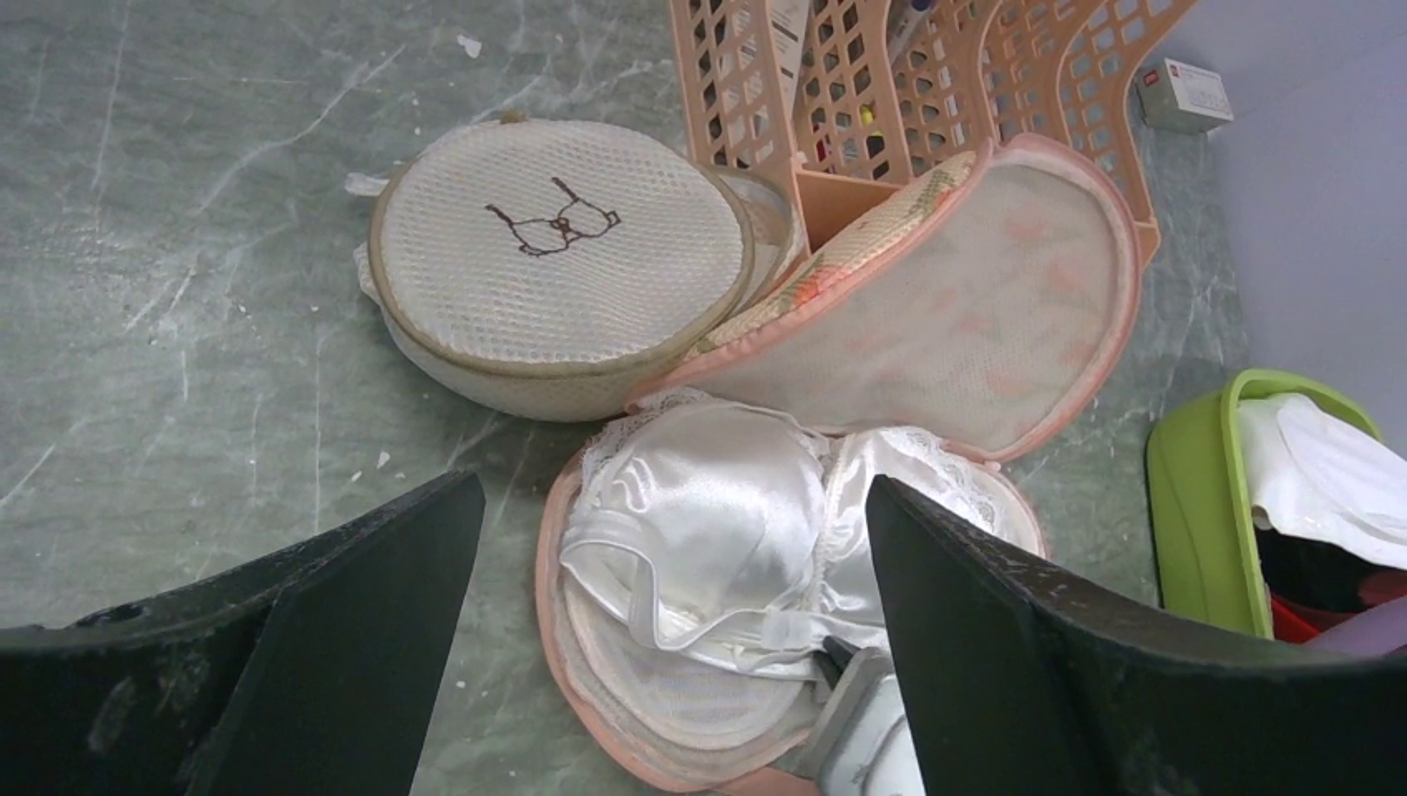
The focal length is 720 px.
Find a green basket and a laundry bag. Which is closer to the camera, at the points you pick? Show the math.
Green basket: pixel (1203, 534), depth ≈ 52.4 cm
Laundry bag: pixel (925, 349), depth ≈ 39.8 cm
Depths: 39.8 < 52.4
Closer: laundry bag
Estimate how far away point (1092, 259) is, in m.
0.389
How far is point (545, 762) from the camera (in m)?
0.313
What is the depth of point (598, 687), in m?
0.297
